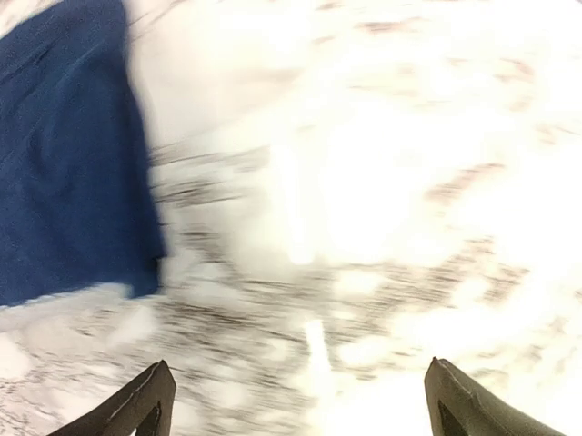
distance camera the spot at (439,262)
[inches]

Roughly 7.5 inches from the viewpoint.

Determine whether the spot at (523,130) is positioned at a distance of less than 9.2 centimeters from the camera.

no

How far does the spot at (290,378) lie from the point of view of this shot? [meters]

Roughly 0.177 meters.

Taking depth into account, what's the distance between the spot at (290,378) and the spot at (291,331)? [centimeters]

Just about 3.3 centimeters.

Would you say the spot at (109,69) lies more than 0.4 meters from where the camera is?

no

